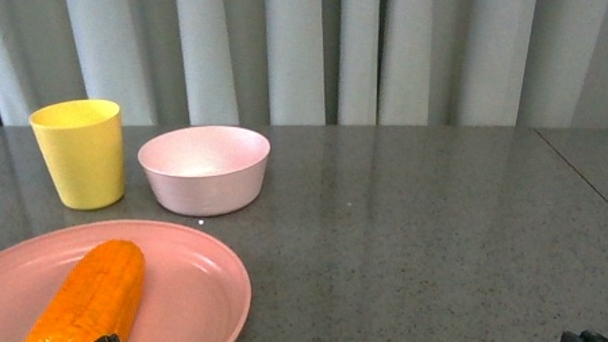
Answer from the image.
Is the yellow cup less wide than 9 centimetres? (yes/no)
Yes

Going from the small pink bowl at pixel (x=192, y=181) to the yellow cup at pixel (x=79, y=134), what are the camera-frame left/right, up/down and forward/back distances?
Left by 9.4 centimetres, up by 3.9 centimetres, back by 0.5 centimetres

